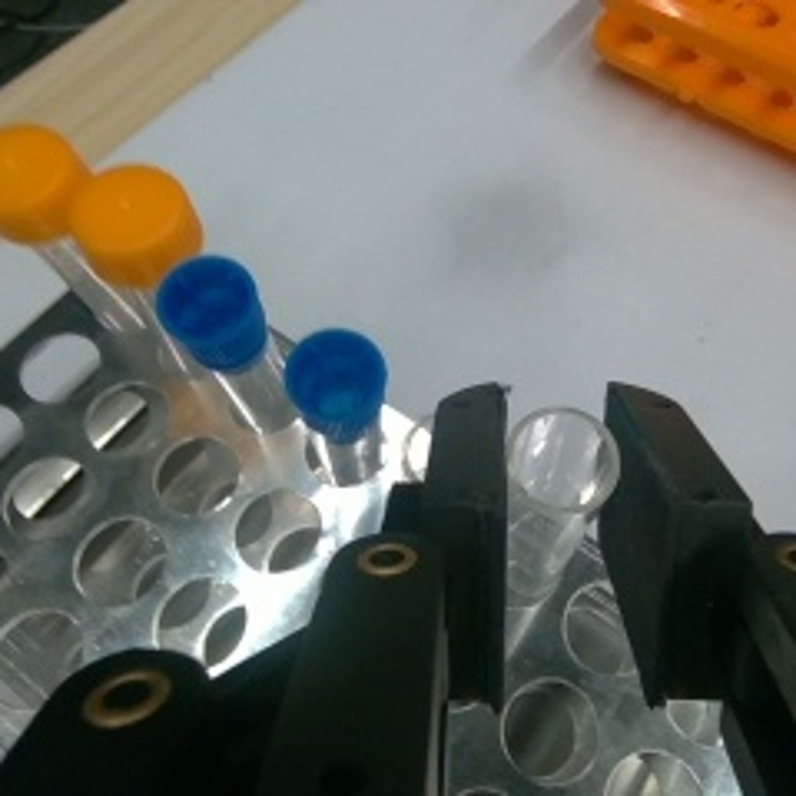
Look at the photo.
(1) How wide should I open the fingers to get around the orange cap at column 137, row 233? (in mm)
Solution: 20mm
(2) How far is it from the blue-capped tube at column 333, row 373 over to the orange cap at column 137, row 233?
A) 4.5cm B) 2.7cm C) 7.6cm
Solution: A
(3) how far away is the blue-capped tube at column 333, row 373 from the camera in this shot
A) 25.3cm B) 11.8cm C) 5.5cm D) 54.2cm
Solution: B
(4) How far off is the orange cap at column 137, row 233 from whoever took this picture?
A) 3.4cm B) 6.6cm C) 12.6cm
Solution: C
